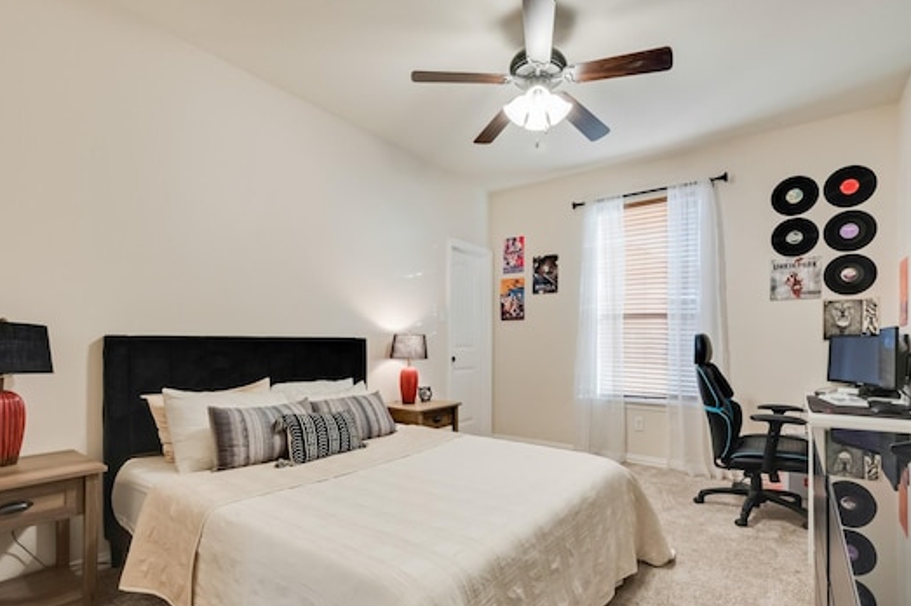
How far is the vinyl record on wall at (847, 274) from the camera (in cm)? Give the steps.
Edge pixels: (823, 274), (877, 274)
Physical span: about 39.1 cm
Apparent span = 877 - 823 = 54 px
Focal length: about 460 px
Distance from the camera = focal length * physical span / apparent span = 460 * 39.1 / 54 = 333.1 cm
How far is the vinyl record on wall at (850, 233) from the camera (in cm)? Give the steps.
Edge pixels: (823, 231), (877, 231)
Physical span: about 39.1 cm
Apparent span = 877 - 823 = 54 px
Distance from the camera = focal length * physical span / apparent span = 460 * 39.1 / 54 = 333.1 cm
